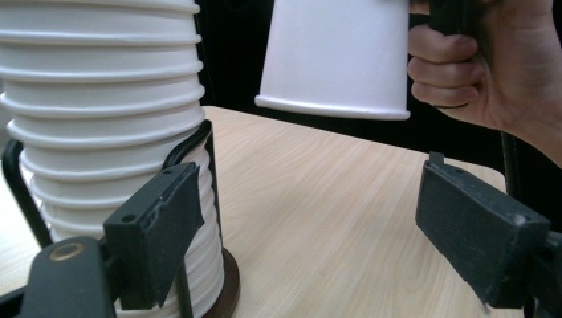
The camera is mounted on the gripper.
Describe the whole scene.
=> A tall stack of nested white cups stands in a black wire holder with a dark round base on a light wood-grain table. Another white cup hangs upside down near the top of the view, with a person's hand beside it. Two dark gripper jaws reach in from the lower left and right, and the background is mostly black.
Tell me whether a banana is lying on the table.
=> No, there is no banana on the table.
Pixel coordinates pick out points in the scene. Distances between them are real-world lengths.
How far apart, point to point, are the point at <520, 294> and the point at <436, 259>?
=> 8.3 inches.
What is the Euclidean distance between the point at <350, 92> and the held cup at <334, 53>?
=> 0.8 inches.
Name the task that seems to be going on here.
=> Taking or stacking paper cups
